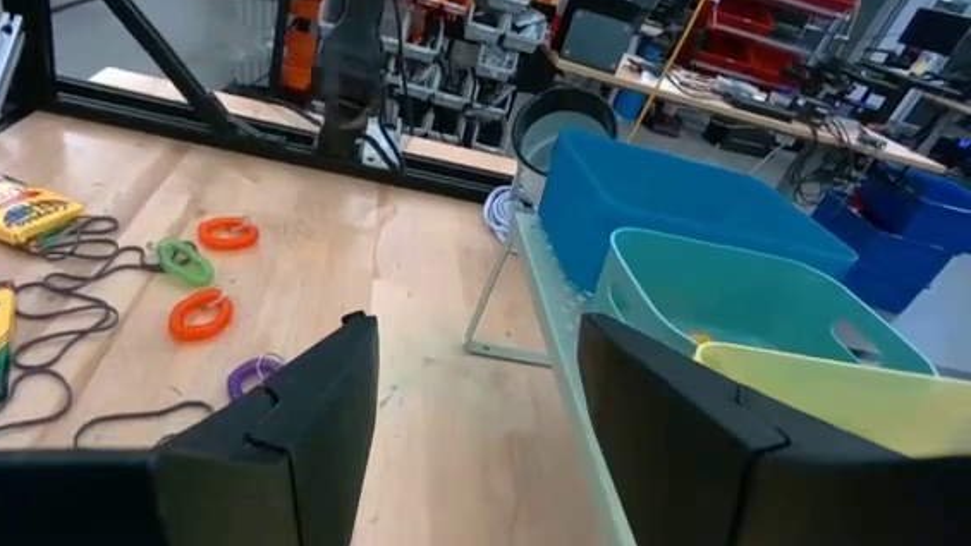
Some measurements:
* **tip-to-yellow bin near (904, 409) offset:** 0.214 m right, then 0.108 m down, then 0.117 m forward.
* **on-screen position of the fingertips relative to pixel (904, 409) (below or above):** Above.
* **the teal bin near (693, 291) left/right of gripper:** Right.
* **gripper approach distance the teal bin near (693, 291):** 0.210 m.
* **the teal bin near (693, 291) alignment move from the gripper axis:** 0.154 m right, then 0.092 m down.
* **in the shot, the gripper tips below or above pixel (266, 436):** Above.
